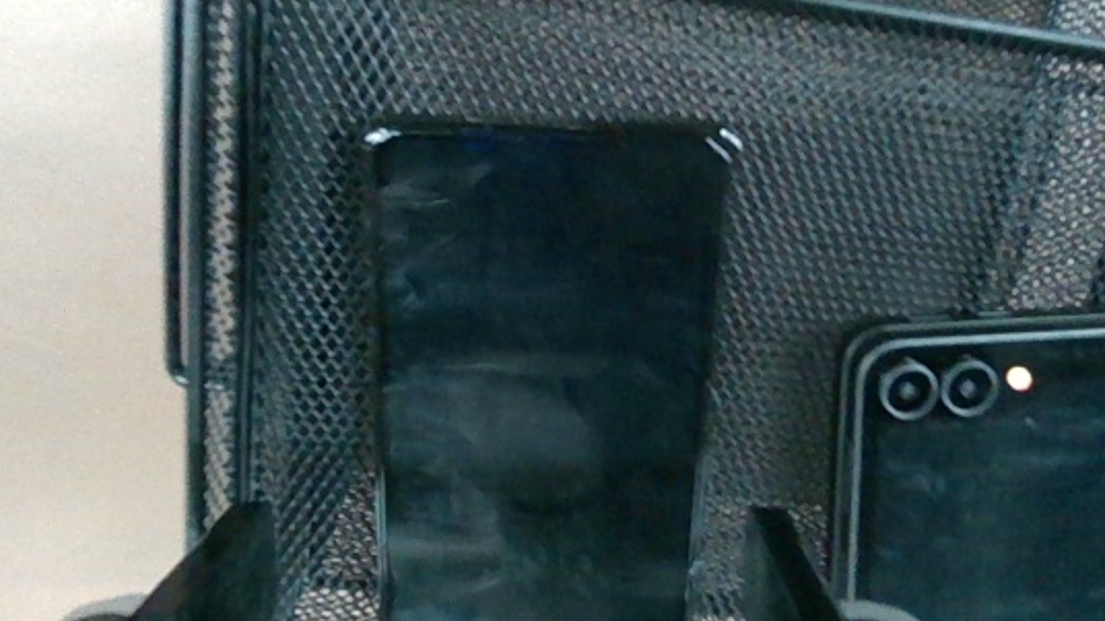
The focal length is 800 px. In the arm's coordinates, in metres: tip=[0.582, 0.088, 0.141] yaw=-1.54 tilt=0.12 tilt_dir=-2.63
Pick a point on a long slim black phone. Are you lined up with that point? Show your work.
Long slim black phone: at (547, 438)
Spot straight below the gripper: (517, 511)
Gap right in the picture ≈ 0.007 m
Gap up in the picture ≈ 0.017 m
Picture right, in the arm's axes = (cos(yaw), sin(yaw)) = (cos(-1.54), sin(-1.54)) = (0.031, -1.000)
Picture up, in the arm's axes = (-sin(yaw), cos(yaw)) = (1.000, 0.031)
Move = gap right * picture right + gap up * picture up = 0.007 * (0.031, -1.000) + 0.017 * (1.000, 0.031) = (0.017, -0.006) m
New position = tip + move = (0.582, 0.088) + (0.017, -0.006) = (0.599, 0.082) m
Length of the move = sqrt(0.017^2 + (-0.006)^2) = 0.018 m
Lined up (within 0.02 m)? 0.018 < 0.02, so yes
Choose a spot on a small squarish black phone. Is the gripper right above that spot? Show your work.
Small squarish black phone: at (1011, 492)
Spot straight below the gripper: (517, 511)
Gap right in the picture ≈ 0.110 m
Gap up in the picture ≈ -0.001 m
Picture right, in the arm's axes = (cos(yaw), sin(yaw)) = (cos(-1.54), sin(-1.54)) = (0.031, -1.000)
Picture up, in the arm's axes = (-sin(yaw), cos(yaw)) = (1.000, 0.031)
Move = gap right * picture right + gap up * picture up = 0.110 * (0.031, -1.000) + (-0.001) * (1.000, 0.031) = (0.002, -0.110) m
New position = tip + move = (0.582, 0.088) + (0.002, -0.110) = (0.584, -0.022) m
Length of the move = sqrt(0.002^2 + (-0.110)^2) = 0.110 m
Lined up (within 0.02 m)? 0.110 >= 0.02, so no
